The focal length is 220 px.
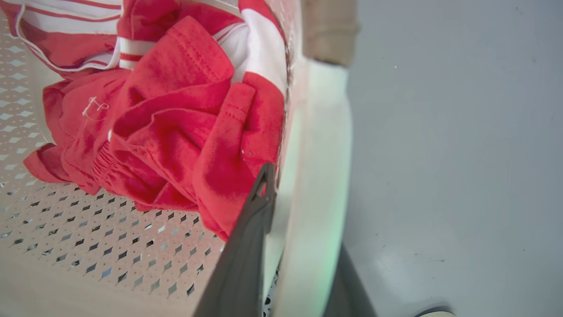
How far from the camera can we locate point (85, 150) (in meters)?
0.203

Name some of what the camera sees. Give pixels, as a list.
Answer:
- red cloth [176, 131]
